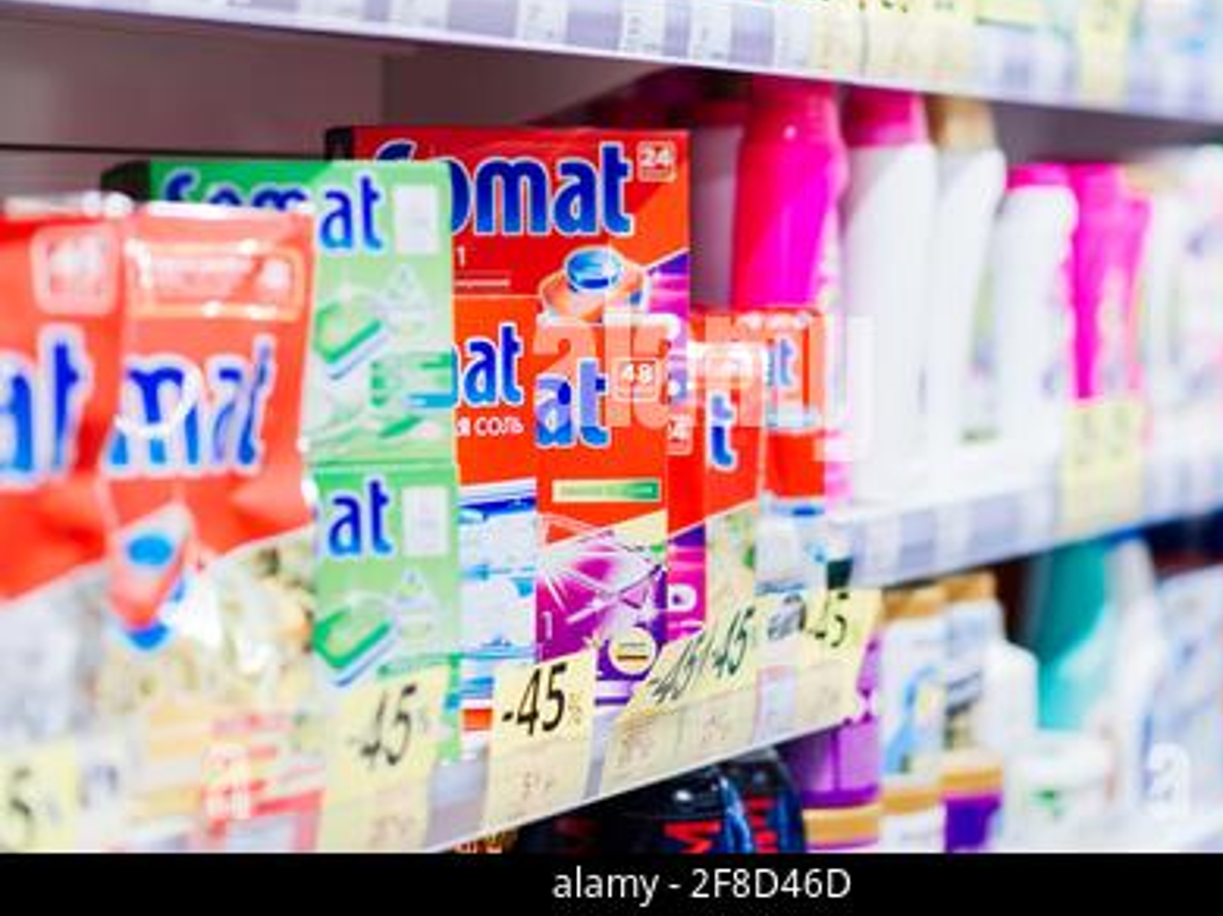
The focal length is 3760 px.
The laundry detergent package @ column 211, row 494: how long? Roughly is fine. ~0.3 m.
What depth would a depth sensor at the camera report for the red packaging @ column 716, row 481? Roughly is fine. ~2.0 m.
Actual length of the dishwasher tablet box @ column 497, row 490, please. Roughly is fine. ~0.2 m.
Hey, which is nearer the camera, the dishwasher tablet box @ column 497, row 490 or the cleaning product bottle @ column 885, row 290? The dishwasher tablet box.
